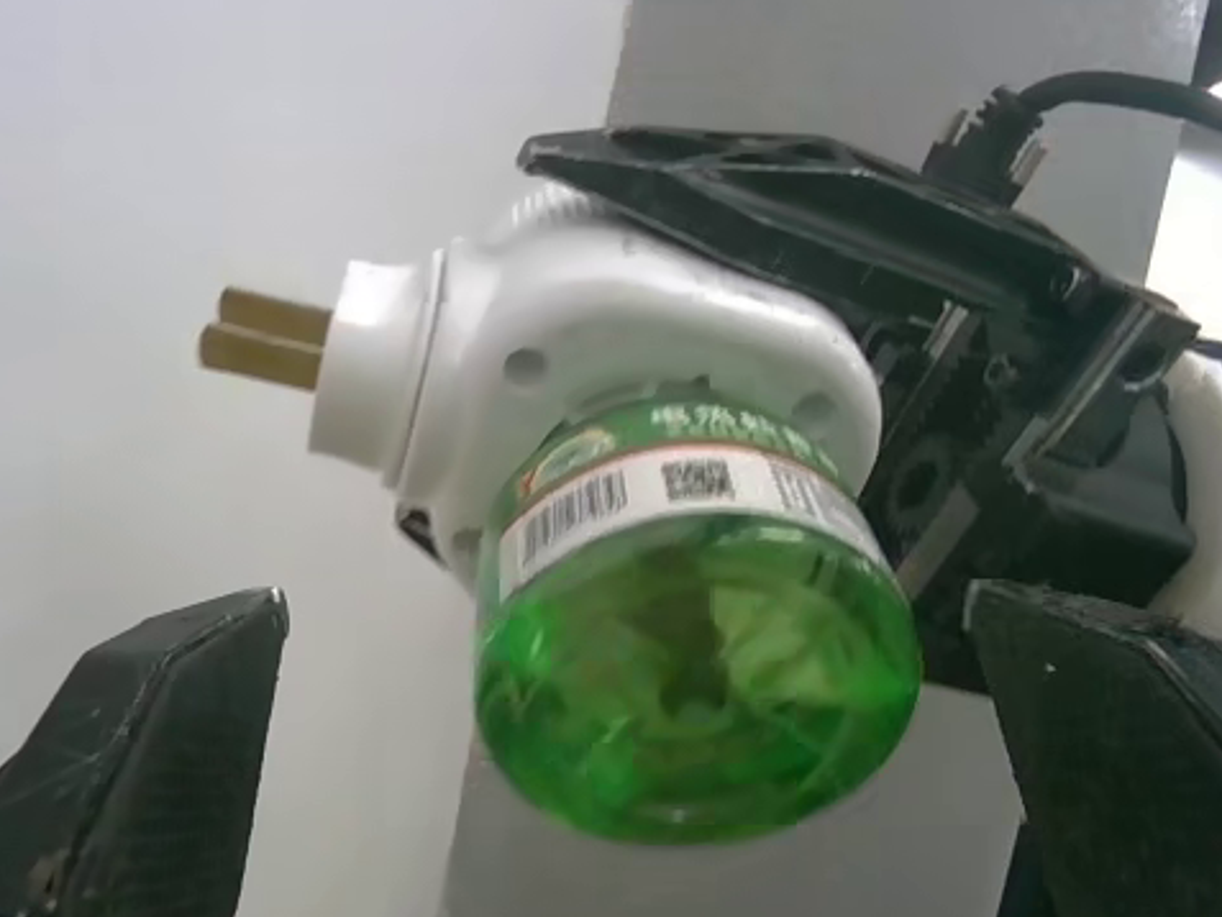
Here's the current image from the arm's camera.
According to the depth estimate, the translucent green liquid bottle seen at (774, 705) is 4.2 in from the camera.
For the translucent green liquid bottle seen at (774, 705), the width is 1.7 in.
